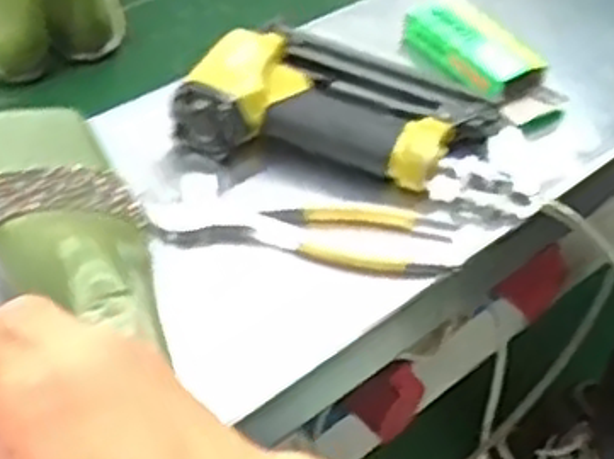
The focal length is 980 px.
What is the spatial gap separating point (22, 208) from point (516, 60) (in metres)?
0.376

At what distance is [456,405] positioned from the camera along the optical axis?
1.099 meters

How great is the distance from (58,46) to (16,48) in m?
0.034

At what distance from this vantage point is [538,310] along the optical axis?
3.592 feet

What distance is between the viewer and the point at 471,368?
100.2 centimetres

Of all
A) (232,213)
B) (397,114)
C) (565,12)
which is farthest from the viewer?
(565,12)

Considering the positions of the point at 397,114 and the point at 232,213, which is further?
the point at 397,114

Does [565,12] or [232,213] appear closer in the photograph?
[232,213]

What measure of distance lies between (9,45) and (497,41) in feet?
1.183

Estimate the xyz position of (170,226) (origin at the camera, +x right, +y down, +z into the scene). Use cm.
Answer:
(-8.2, -0.1, 59.1)

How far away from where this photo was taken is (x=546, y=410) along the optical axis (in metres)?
1.331

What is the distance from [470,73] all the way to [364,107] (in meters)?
0.108

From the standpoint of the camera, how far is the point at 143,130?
0.679m

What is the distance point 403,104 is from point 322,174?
8.0 centimetres

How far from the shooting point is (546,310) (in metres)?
1.096

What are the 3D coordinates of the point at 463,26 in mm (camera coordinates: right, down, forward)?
(118, -152, 752)

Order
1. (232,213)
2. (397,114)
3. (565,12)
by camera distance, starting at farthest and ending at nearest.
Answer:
(565,12) > (397,114) > (232,213)

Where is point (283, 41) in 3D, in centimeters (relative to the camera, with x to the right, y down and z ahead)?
(-1.6, -13.0, 69.4)

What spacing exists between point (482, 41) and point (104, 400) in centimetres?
49.1

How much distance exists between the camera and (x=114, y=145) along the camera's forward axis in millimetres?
675

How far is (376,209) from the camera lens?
2.029 ft

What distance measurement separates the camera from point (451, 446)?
1.102 m

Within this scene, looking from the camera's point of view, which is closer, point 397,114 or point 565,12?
point 397,114
